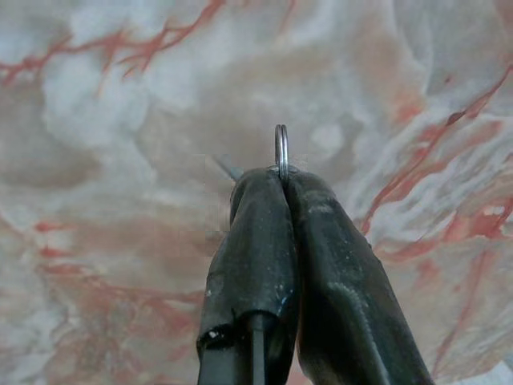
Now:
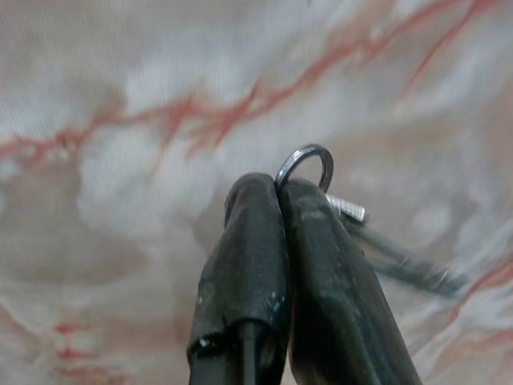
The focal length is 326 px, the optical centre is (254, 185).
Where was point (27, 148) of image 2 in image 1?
[3, 70]
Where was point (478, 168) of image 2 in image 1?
[355, 92]
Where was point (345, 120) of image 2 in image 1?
[240, 51]
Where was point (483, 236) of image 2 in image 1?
[374, 152]
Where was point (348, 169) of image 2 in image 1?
[250, 91]
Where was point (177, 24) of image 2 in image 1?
out of view
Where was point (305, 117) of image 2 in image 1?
[209, 48]
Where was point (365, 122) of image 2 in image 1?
[257, 52]
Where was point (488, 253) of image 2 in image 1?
[382, 168]
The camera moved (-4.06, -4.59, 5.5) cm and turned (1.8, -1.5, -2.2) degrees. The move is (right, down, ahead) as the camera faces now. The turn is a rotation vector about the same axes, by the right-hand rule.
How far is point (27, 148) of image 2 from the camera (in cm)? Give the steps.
Same point in image 1: (3, 70)
Lens distortion: small
Without the rotation = (3, 70) rotated by (-1.8, 1.5, 2.2) degrees = (23, 74)
Disparity in y = 74 - 148 = -74 px
Pixels from centre = 74 - 185 = -111 px
Depth = (focal length × move down - pixels from centre × move ahead) / disparity = (326 × (-4.59) - (-111) × 5.5) / (-74) = (-1496.34 - (-610.5)) / (-74) = -885.84 / (-74) = 12.0 cm
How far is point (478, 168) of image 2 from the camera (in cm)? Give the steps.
Same point in image 1: (355, 92)
Lens distortion: small
Without the rotation = (355, 92) rotated by (-1.8, 1.5, 2.2) degrees = (367, 106)
Disparity in x = 367 - 478 = -111 px
Pixels from centre = 367 - 254 = 113 px
Depth = (focal length × move right - pixels from centre × move ahead) / disparity = (326 × (-4.06) - 113 × 5.5) / (-111) = (-1323.56 - 621.5) / (-111) = -1945.06 / (-111) = 17.5 cm
